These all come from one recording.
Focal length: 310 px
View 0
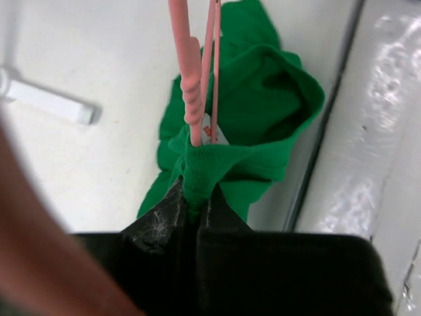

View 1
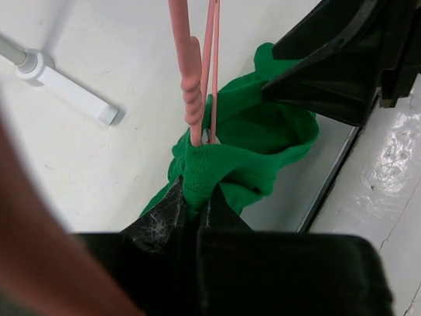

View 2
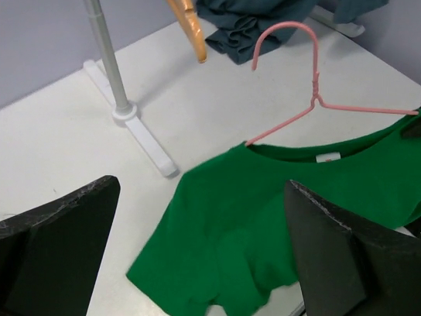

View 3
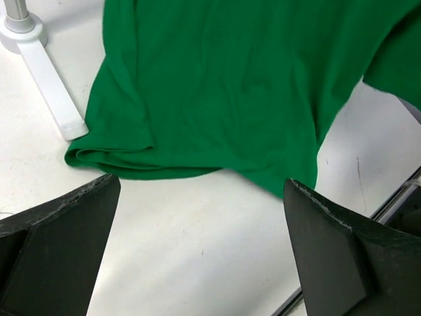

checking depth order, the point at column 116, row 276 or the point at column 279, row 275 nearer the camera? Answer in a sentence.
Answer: Comparing the point at column 116, row 276 with the point at column 279, row 275, the nearer to the camera is the point at column 116, row 276.
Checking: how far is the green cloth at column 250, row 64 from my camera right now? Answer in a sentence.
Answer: The green cloth at column 250, row 64 sits 41.2 cm from the camera.
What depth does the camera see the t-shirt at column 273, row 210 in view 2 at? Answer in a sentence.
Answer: Relative to the camera, the t-shirt at column 273, row 210 in view 2 sits at a depth of 42.8 cm.
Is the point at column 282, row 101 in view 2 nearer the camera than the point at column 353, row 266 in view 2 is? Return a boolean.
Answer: false
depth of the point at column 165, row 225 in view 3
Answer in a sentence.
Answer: The point at column 165, row 225 in view 3 sits 38.1 cm from the camera.
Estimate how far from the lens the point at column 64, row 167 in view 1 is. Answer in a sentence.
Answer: The image puts the point at column 64, row 167 in view 1 at a depth of 48.5 cm.
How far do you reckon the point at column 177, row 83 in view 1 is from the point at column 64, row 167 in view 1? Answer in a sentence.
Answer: The segment joining the point at column 177, row 83 in view 1 and the point at column 64, row 167 in view 1 has a length of 22.5 cm.
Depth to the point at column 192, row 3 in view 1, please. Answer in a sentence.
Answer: The image puts the point at column 192, row 3 in view 1 at a depth of 49.0 cm.
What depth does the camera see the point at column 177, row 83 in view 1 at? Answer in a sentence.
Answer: Relative to the camera, the point at column 177, row 83 in view 1 sits at a depth of 47.4 cm.
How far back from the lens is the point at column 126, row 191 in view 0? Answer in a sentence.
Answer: The depth of the point at column 126, row 191 in view 0 is 45.7 cm.
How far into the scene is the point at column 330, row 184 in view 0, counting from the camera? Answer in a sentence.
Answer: From the look of it, the point at column 330, row 184 in view 0 is 39.4 cm from the camera.
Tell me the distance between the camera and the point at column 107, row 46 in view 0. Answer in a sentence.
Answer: Along the camera's viewing axis, the point at column 107, row 46 in view 0 is 46.7 cm out.
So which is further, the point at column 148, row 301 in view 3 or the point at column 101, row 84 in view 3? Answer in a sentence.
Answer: Between the point at column 148, row 301 in view 3 and the point at column 101, row 84 in view 3, the greater distance from the camera belongs to the point at column 101, row 84 in view 3.
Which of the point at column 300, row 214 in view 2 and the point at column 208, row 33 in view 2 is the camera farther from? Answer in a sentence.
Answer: In terms of distance to the camera, between the point at column 300, row 214 in view 2 and the point at column 208, row 33 in view 2 the larger belongs to the point at column 208, row 33 in view 2.
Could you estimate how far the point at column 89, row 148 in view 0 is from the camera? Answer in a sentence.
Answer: The depth at the point at column 89, row 148 in view 0 is 47.1 cm.
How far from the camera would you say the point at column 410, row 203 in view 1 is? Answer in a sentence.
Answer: The point at column 410, row 203 in view 1 appears at a camera distance of 39.1 cm.
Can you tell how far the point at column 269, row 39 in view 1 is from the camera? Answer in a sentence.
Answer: The range from the camera to the point at column 269, row 39 in view 1 is 45.9 cm.
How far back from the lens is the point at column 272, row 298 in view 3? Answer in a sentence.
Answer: The range from the camera to the point at column 272, row 298 in view 3 is 38.5 cm.
